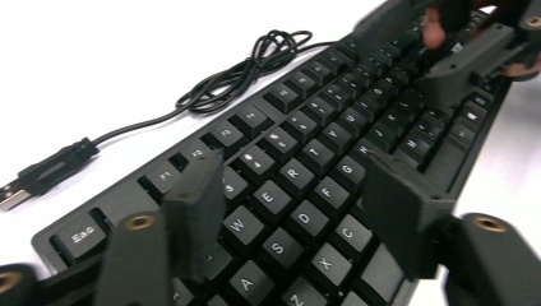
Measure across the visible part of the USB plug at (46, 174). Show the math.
Actual size ≈ 1.3 cm
Endpoints: (39, 162), (53, 186)
Apparent size = √((53 − 39)² + (186 − 162)²) = 28 px
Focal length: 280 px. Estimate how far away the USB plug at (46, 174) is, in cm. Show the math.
Depth = focal length × actual size ÷ apparent size = 280 × 1.3 ÷ 28 = 13.0 cm
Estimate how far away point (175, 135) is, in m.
0.166
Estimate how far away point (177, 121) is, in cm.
17.3
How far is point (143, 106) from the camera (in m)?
0.176
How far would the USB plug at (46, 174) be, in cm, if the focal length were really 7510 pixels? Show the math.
Depth = focal length × actual size ÷ apparent size = 7510 × 1.3 ÷ 28 = 348.7 cm
